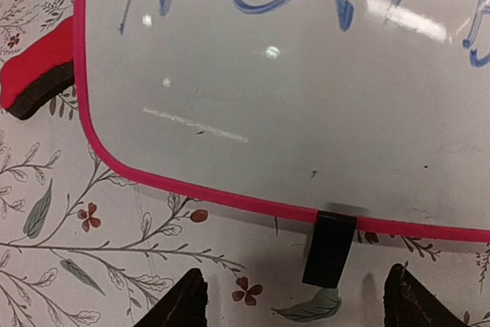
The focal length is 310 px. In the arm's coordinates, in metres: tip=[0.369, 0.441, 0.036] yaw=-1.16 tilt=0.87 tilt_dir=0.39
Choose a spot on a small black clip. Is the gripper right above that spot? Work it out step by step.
Small black clip: pixel (335, 229)
Spot straight below the gripper: (293, 277)
Offset right in the picture ≈ 0.013 m
Offset up in the picture ≈ 0.017 m
Picture right, in the arm's axes = (cos(yaw), sin(yaw)) = (cos(-1.16), sin(-1.16)) = (0.399, -0.917)
Picture up, in the arm's axes = (-sin(yaw), cos(yaw)) = (0.917, 0.399)
Move = offset right × picture right + offset up × picture up = 0.013 × (0.399, -0.917) + 0.017 × (0.917, 0.399) = (0.021, -0.005) m
Target = tip + move = (0.369, 0.441) + (0.021, -0.005) = (0.390, 0.436) m
Distance to move = √(0.021² + (-0.005)²) = 0.022 m
Lined up (within 0.02 m)? 0.022 ≥ 0.02, so no
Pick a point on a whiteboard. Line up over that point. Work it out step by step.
Whiteboard: pixel (373, 61)
Spot straight below the gripper: (293, 277)
Offset right in the picture ≈ 0.023 m
Offset up in the picture ≈ 0.060 m
Picture right, in the arm's axes = (cos(yaw), sin(yaw)) = (cos(-1.16), sin(-1.16)) = (0.399, -0.917)
Picture up, in the arm's axes = (-sin(yaw), cos(yaw)) = (0.917, 0.399)
Move = offset right × picture right + offset up × picture up = 0.023 × (0.399, -0.917) + 0.060 × (0.917, 0.399) = (0.064, 0.003) m
Target = tip + move = (0.369, 0.441) + (0.064, 0.003) = (0.433, 0.444) m
Distance to move = √(0.064² + 0.003²) = 0.064 m
Already lined up (within 0.02 m)? 0.064 ≥ 0.02, so no
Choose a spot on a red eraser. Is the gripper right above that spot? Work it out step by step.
Red eraser: pixel (40, 72)
Spot straight below the gripper: (293, 277)
Offset right in the picture ≈ -0.139 m
Offset up in the picture ≈ 0.092 m
Picture right, in the arm's axes = (cos(yaw), sin(yaw)) = (cos(-1.16), sin(-1.16)) = (0.399, -0.917)
Picture up, in the arm's axes = (-sin(yaw), cos(yaw)) = (0.917, 0.399)
Move = offset right × picture right + offset up × picture up = -0.139 × (0.399, -0.917) + 0.092 × (0.917, 0.399) = (0.029, 0.164) m
Target = tip + move = (0.369, 0.441) + (0.029, 0.164) = (0.398, 0.605) m
Distance to move = √(0.029² + 0.164²) = 0.167 m
Lined up (within 0.02 m)? 0.167 ≥ 0.02, so no
